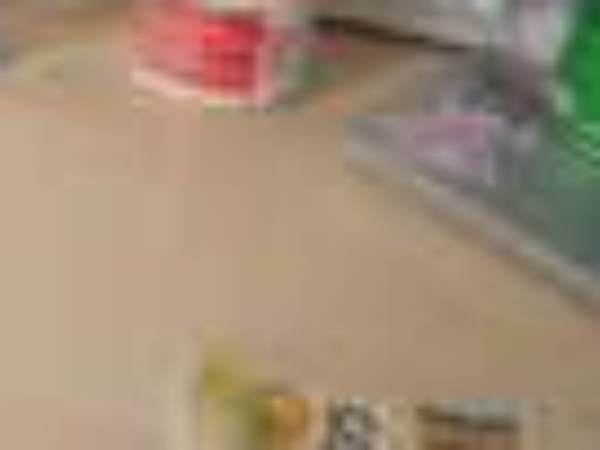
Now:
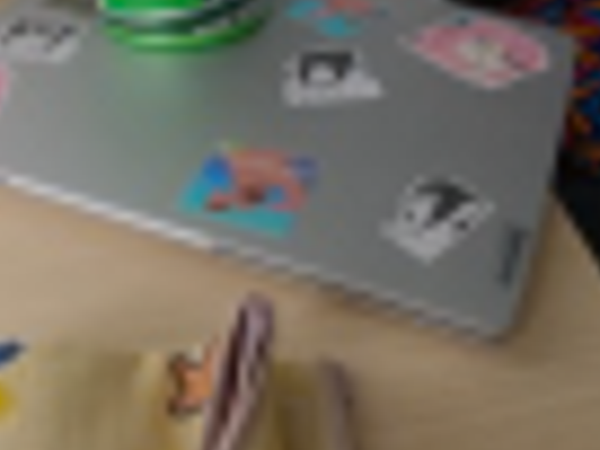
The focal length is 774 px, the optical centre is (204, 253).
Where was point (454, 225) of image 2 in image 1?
out of view
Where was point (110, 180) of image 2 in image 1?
out of view
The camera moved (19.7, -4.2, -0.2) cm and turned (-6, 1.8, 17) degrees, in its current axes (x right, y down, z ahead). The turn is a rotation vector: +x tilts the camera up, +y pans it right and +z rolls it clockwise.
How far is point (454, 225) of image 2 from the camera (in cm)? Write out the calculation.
Match in image 1: out of view, so can't triangulate
Depth ≈ 27.1 cm
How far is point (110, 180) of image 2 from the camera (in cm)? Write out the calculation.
Match in image 1: out of view, so can't triangulate
Depth ≈ 30.3 cm
